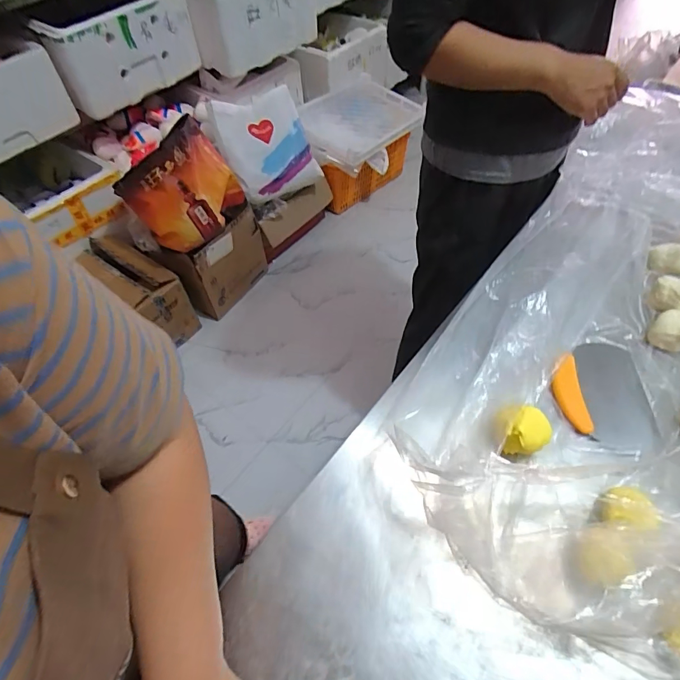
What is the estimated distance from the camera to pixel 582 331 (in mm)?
607

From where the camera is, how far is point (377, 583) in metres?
0.445

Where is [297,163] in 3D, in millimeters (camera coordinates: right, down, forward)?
(-158, -659, 1612)

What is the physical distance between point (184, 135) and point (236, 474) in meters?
1.050

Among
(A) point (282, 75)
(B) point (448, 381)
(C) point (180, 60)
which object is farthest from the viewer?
(A) point (282, 75)

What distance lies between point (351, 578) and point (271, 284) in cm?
148.2

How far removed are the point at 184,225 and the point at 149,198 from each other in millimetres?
121

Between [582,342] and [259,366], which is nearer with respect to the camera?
[582,342]

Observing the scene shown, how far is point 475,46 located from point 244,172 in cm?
112.0

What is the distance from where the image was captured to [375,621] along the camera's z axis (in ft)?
1.394

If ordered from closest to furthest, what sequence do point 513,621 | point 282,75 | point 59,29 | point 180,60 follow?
point 513,621 → point 59,29 → point 180,60 → point 282,75

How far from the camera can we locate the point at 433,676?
396 millimetres

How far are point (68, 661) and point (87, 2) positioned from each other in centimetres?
157.8

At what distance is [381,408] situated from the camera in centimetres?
55.3

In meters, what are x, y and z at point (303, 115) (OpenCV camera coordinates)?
(-0.162, -1.007, 1.931)

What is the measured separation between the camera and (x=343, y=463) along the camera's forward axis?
51.2cm

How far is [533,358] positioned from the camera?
56.3cm

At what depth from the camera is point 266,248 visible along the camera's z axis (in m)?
1.749

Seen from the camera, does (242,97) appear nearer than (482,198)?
No

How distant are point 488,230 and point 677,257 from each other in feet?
0.982

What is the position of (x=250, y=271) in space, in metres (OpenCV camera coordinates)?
(-0.356, -0.270, 1.708)

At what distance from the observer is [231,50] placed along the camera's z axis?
1508 millimetres

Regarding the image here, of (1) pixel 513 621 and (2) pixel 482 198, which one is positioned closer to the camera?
(1) pixel 513 621
